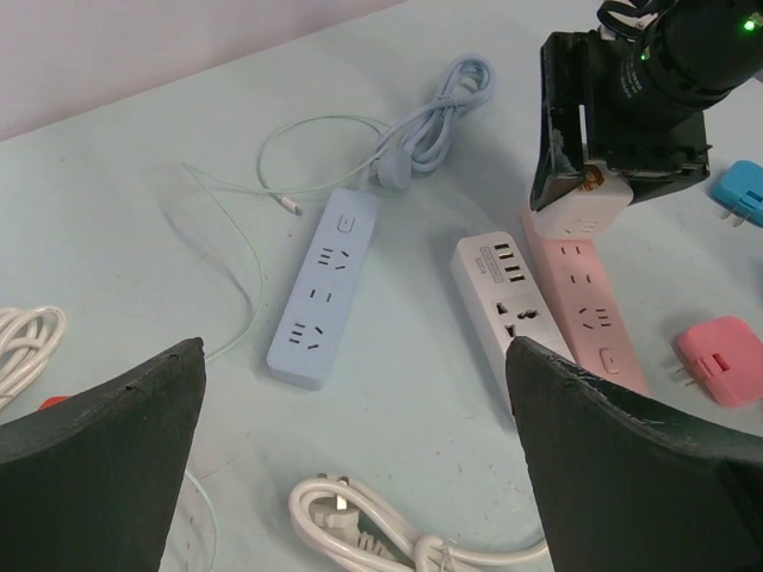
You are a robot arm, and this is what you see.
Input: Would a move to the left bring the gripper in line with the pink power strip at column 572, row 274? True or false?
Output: false
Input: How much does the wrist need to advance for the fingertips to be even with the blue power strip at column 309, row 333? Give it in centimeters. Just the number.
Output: 13
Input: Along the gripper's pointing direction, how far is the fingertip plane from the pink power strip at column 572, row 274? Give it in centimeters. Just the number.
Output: 19
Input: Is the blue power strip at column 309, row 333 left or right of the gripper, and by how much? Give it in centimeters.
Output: left by 3
